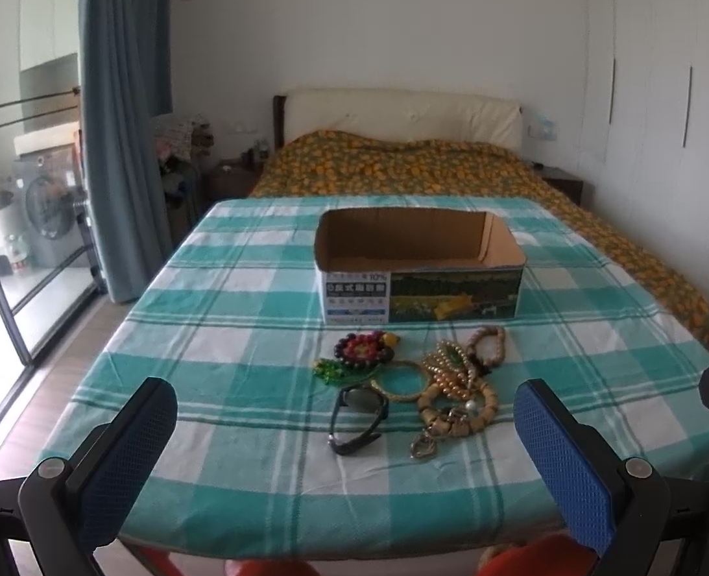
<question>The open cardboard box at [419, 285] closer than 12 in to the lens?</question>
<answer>No</answer>
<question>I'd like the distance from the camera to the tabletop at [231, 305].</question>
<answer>Maybe 22.6 in.</answer>
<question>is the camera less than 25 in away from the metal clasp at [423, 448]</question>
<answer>Yes</answer>
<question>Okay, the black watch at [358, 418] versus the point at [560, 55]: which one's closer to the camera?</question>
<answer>The black watch at [358, 418], it seems.</answer>
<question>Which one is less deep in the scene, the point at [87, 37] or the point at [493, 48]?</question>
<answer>Pretty sure it's the point at [87, 37].</answer>
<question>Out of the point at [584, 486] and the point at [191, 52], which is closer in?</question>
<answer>The point at [584, 486], it seems.</answer>
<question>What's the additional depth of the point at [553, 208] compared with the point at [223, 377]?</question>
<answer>Around 55.6 in deeper.</answer>
